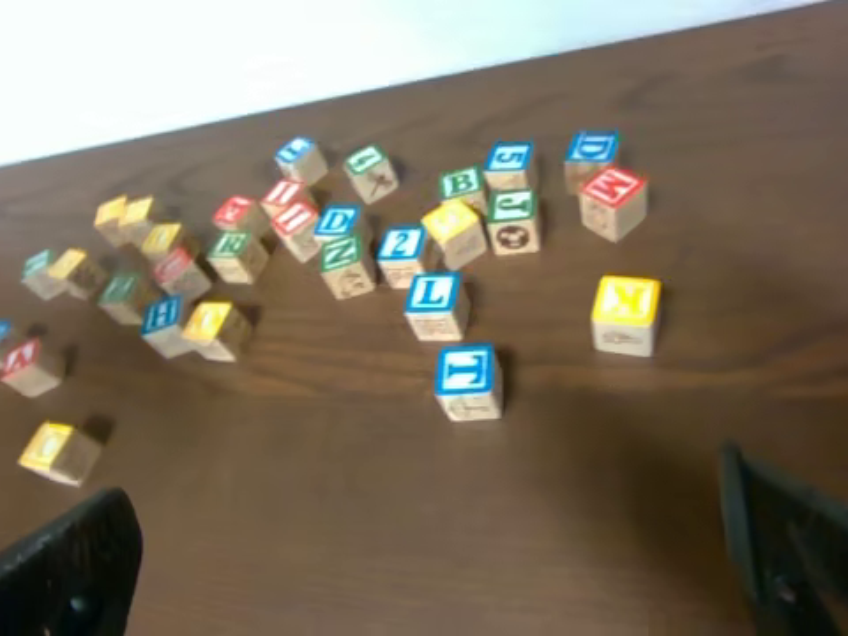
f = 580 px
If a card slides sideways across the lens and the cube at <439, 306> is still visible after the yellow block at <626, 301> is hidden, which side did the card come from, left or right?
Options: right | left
right
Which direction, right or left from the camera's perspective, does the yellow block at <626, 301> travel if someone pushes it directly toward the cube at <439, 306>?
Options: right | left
left
